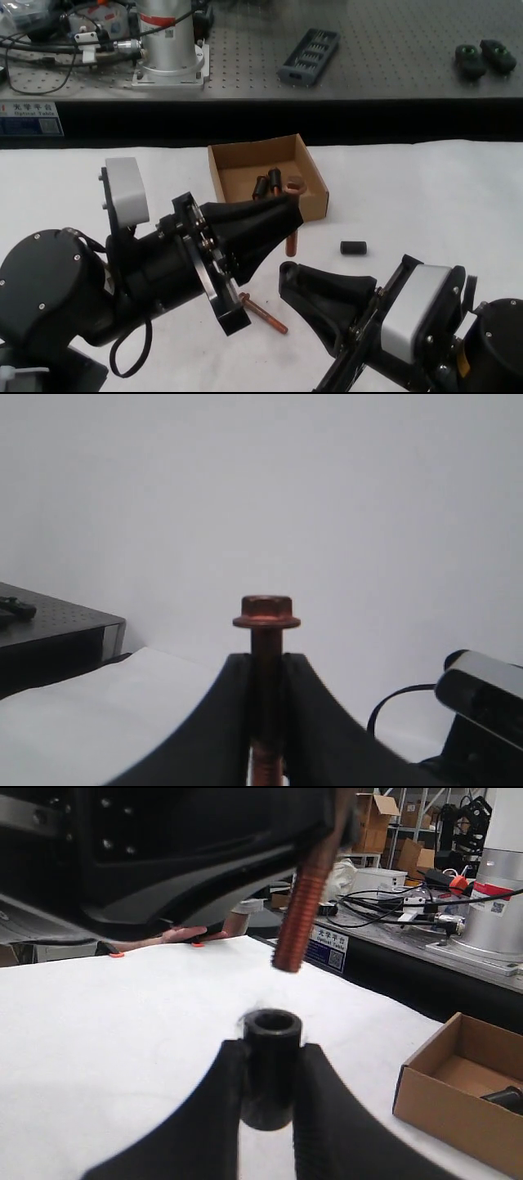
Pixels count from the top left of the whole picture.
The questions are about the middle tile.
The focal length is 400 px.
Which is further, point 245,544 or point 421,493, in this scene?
point 245,544

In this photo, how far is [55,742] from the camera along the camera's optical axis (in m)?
0.46

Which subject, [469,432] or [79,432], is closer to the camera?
[469,432]

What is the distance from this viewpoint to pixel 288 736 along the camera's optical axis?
0.321 ft

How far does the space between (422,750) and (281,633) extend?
2.147ft

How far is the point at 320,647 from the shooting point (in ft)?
2.43

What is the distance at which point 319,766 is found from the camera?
0.212ft

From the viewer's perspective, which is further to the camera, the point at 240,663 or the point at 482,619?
the point at 482,619

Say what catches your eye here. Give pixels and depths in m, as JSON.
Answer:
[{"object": "bolt", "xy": [265, 639], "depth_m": 0.110}]

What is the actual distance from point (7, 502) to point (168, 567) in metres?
0.42

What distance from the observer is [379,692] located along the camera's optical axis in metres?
0.71

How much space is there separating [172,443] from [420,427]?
0.47 m

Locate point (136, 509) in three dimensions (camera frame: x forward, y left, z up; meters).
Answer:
(0.835, 0.258, 0.130)

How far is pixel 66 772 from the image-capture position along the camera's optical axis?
41.2 centimetres

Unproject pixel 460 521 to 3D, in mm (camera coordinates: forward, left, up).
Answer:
(679, -331, 86)

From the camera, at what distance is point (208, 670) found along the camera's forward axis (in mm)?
792

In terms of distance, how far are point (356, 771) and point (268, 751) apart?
53 millimetres

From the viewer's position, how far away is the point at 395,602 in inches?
27.81
